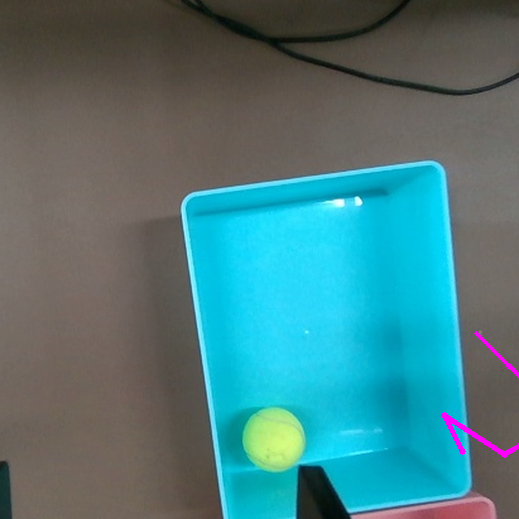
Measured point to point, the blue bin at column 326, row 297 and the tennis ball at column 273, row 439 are 17 cm apart.
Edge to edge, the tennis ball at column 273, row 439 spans 7 cm.
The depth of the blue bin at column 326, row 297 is 55 cm.
